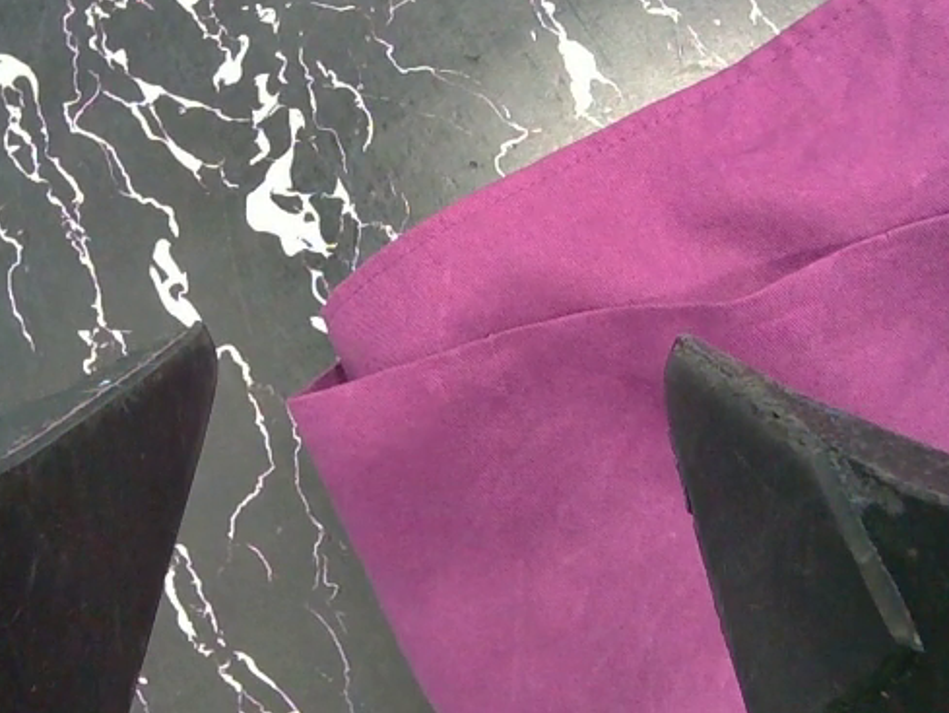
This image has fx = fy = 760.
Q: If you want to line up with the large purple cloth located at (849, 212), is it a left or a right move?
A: right
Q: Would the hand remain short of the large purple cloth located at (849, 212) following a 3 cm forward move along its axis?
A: Yes.
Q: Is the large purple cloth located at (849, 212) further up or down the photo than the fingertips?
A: Up.
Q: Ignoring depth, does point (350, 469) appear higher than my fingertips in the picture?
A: No.
